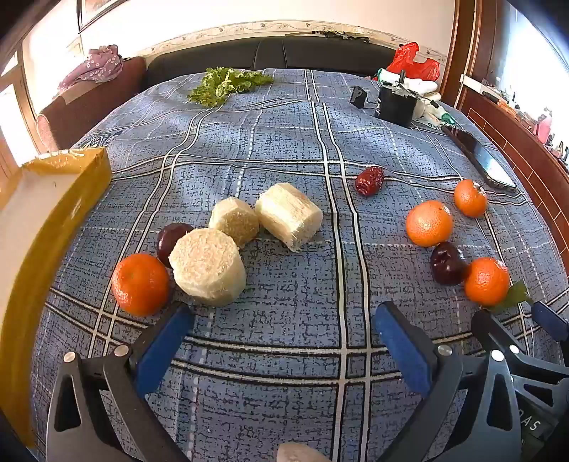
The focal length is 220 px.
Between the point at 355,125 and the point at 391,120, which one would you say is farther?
the point at 391,120

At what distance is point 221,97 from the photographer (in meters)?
0.305

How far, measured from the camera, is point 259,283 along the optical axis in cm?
12.3

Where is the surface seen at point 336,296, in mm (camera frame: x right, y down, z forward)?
(30, 32, 118)

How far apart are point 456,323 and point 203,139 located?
0.287 m

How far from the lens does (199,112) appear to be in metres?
0.268

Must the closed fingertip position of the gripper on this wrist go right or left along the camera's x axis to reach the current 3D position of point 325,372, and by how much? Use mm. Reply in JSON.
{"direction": "right", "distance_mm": 21}

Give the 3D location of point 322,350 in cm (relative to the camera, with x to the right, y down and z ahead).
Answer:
(2.0, 5.7, 10.0)

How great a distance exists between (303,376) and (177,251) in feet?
0.291

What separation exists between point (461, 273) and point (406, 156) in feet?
0.489

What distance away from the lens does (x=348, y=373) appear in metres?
0.092

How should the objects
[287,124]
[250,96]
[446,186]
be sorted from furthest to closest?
[250,96]
[287,124]
[446,186]

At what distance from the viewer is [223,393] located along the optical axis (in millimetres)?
85

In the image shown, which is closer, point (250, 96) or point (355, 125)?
point (355, 125)

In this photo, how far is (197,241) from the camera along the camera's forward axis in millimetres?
104

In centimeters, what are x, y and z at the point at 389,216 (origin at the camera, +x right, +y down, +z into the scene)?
(8.1, -1.7, 15.3)

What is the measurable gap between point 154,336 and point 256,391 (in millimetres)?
55

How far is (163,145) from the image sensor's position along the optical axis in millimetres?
213

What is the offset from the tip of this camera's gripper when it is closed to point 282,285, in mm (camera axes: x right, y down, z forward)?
(0, -9, -8)

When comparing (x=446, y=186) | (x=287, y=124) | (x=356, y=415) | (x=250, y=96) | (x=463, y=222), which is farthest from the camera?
(x=250, y=96)

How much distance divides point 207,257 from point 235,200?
4.3 cm

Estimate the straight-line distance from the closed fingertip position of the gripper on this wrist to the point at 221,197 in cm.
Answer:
8.6

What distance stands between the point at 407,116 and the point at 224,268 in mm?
313

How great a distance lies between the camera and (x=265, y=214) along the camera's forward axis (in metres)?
0.128

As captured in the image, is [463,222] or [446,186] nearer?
[463,222]

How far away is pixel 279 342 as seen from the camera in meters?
0.103

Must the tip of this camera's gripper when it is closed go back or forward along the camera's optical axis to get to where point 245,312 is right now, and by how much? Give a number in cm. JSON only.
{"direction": "back", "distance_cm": 1.9}
